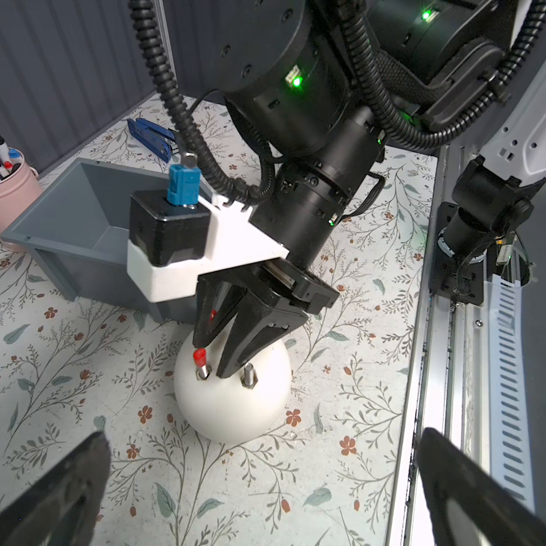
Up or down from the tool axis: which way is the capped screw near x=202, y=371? Move the gripper down.
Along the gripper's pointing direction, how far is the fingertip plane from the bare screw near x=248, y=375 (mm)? 131 mm more.
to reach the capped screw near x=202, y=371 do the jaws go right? no
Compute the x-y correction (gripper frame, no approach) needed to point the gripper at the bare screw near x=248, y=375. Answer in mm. Shift 9 mm to the left and 100 mm down.
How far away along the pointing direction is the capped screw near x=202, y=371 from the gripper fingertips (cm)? Estimated 13.2 cm.
